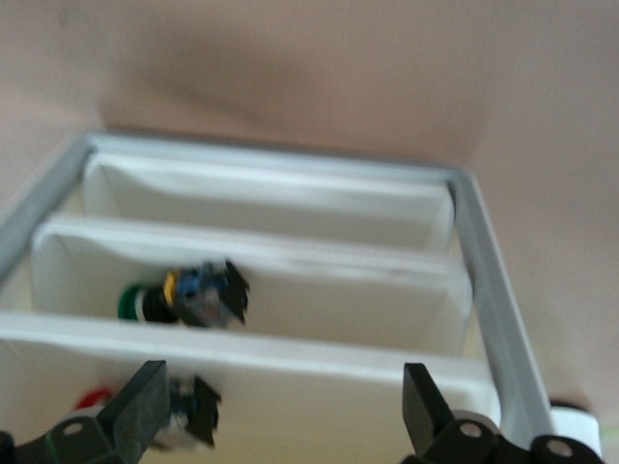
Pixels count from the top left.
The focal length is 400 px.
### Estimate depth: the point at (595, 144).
10.3 in

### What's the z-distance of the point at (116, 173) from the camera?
11.2 in

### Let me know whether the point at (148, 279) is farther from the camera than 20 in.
Nope

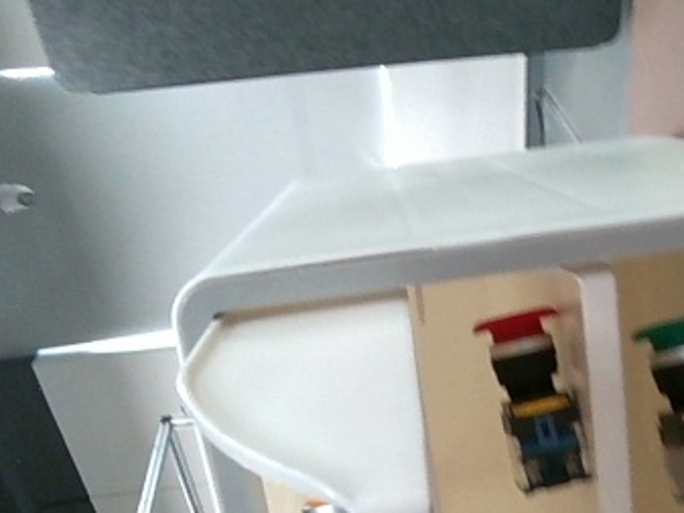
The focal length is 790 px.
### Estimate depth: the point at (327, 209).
14.8 in

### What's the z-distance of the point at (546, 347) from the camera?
12.9 in

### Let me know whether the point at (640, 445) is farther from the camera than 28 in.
Nope

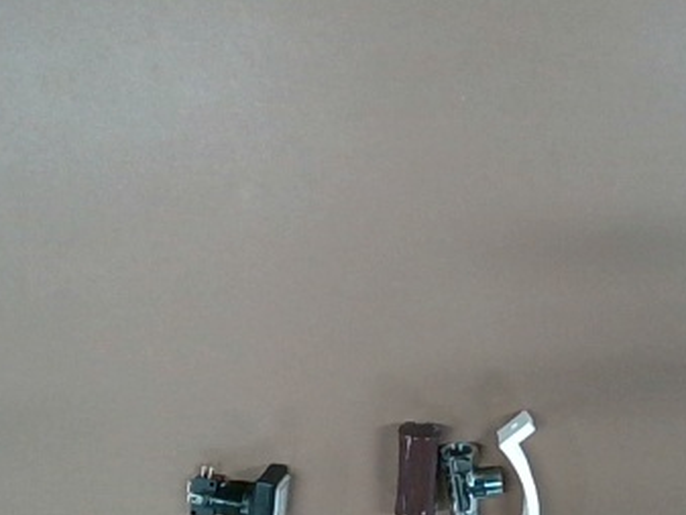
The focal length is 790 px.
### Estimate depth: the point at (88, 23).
19.7 in

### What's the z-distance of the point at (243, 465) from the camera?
20.9 in

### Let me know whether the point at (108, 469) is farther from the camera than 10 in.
Yep

